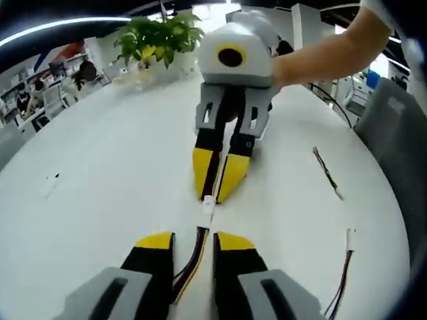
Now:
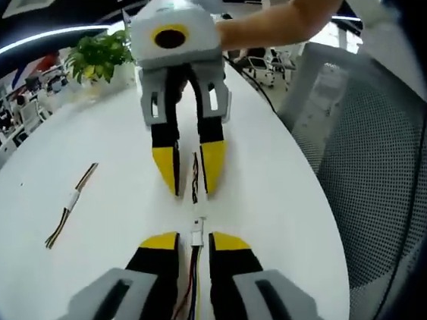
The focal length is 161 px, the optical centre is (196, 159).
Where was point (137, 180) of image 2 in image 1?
[296, 187]
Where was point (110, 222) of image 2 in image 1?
[291, 239]
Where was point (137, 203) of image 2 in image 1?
[311, 212]
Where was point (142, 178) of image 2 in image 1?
[300, 184]
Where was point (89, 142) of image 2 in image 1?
[179, 131]
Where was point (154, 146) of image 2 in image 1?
moved
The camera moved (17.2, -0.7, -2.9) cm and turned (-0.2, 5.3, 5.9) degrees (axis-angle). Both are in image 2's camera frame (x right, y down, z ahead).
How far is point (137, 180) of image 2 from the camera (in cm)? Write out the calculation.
Same point in image 1: (296, 187)
Lens distortion: too large to triangulate
Estimated depth ≈ 19.0 cm
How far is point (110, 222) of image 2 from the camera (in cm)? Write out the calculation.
Same point in image 1: (291, 239)
Lens distortion: too large to triangulate
Estimated depth ≈ 14.6 cm
